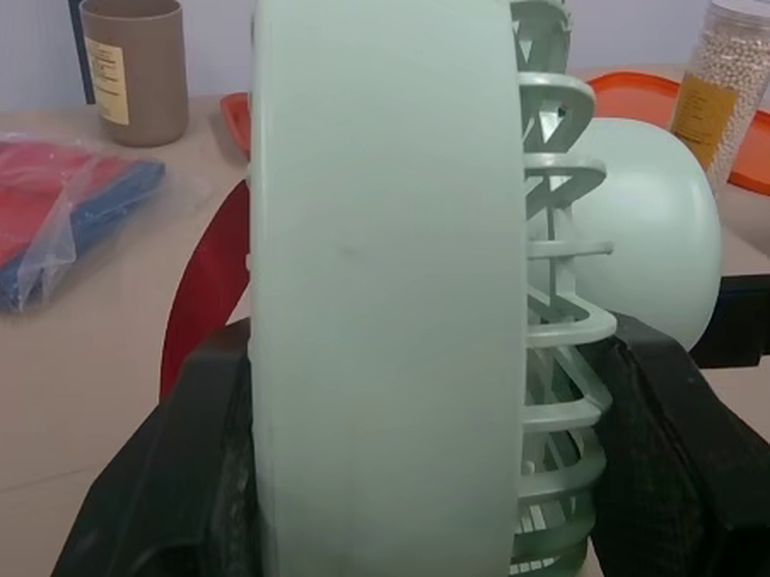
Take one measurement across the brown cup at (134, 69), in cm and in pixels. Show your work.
Actual span: about 7.4 cm
Endpoints: (90, 72), (185, 66)
Apparent span = sqrt((185 - 90)^2 + (72 - 66)^2) = 95 px
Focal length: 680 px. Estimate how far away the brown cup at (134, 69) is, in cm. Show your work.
Depth = focal length * actual span / apparent span = 680 * 7.4 / 95 = 53.0 cm
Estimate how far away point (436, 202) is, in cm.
6.1
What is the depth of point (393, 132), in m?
0.06
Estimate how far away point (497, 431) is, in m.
0.06
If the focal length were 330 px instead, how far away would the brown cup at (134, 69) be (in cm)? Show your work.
Depth = focal length * actual span / apparent span = 330 * 7.4 / 95 = 25.7 cm
